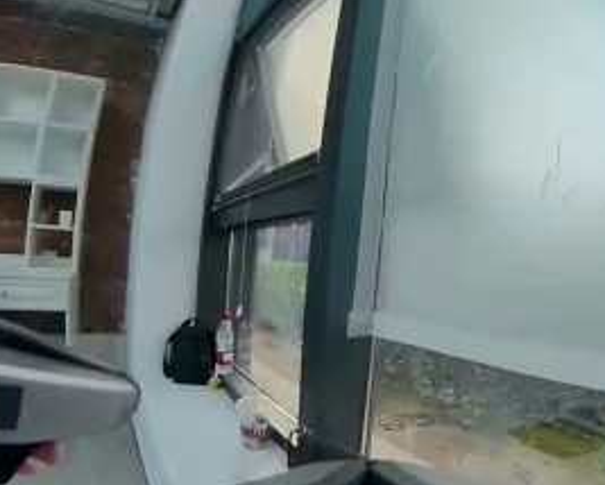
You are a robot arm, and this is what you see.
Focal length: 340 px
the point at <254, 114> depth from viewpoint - 4.7 feet
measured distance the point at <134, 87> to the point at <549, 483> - 9.3 feet
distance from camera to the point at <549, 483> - 1.1 feet
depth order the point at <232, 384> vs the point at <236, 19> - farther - the point at <236, 19>
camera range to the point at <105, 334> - 6.9 feet
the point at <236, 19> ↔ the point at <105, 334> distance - 6.4 feet
